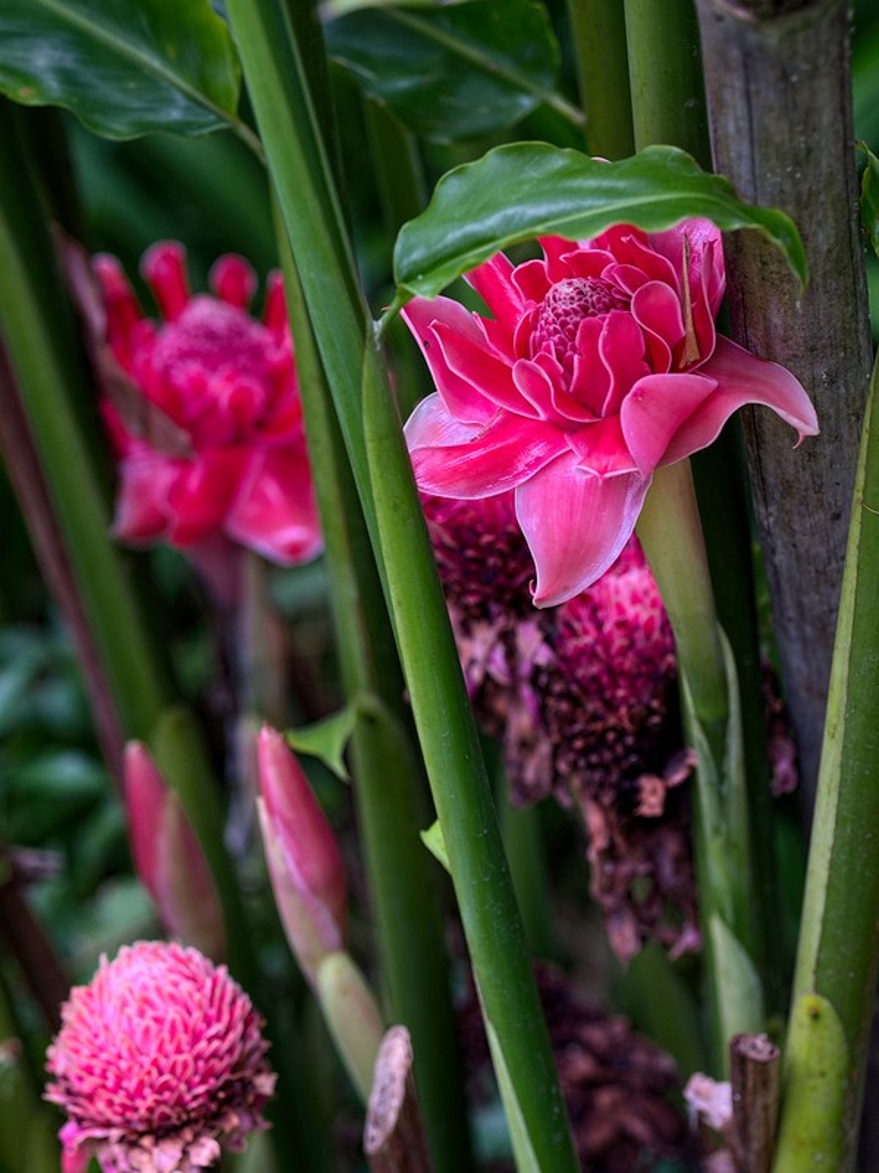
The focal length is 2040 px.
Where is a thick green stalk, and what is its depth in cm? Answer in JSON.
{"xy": [713, 752], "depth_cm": 77.7}
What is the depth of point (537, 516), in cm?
70.5
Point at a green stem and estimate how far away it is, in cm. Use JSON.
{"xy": [413, 582], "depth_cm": 70.0}
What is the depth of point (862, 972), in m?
0.77
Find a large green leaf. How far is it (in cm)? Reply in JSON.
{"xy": [564, 207], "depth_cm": 65.5}
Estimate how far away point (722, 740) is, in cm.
77.6
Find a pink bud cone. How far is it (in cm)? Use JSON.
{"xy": [301, 855], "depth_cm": 85.8}
